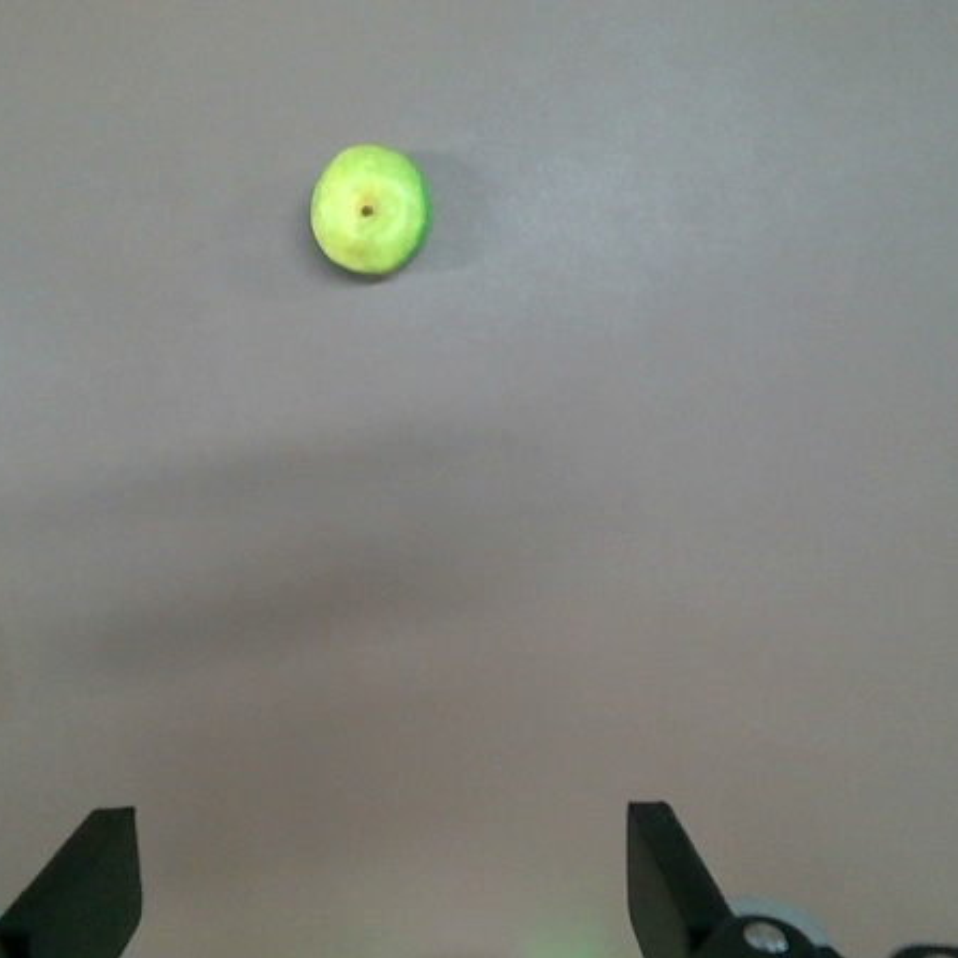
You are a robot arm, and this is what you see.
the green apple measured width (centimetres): 8
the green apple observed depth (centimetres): 52
